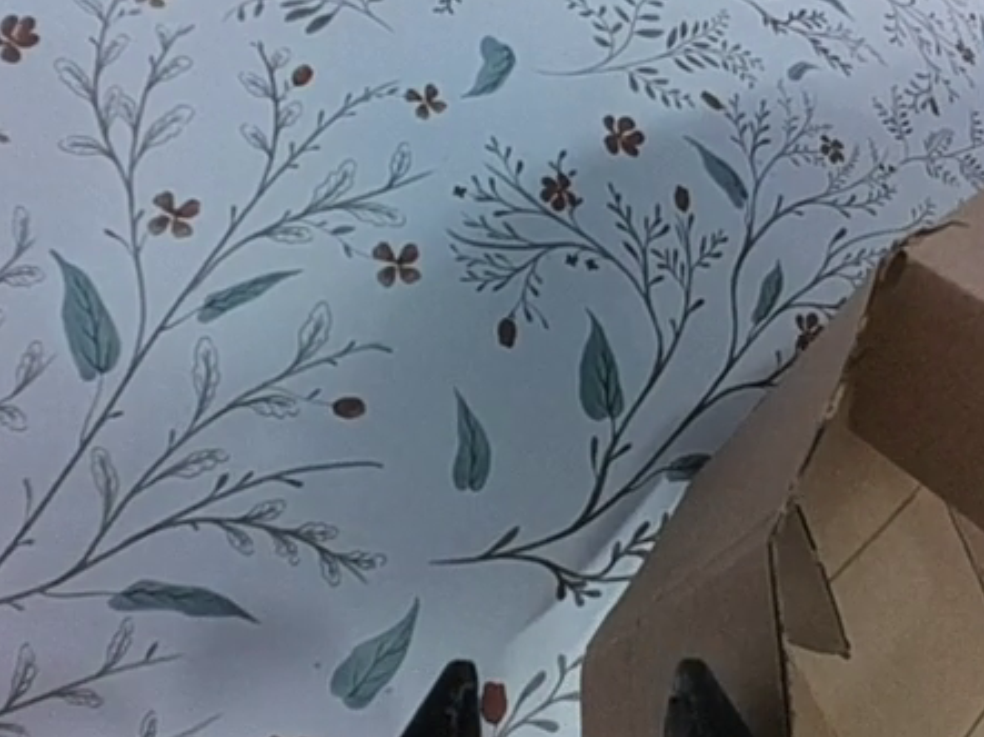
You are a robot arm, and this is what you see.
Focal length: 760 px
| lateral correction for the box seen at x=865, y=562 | right |
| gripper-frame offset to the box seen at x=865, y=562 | 0.099 m to the right; 0.093 m down; 0.117 m forward |
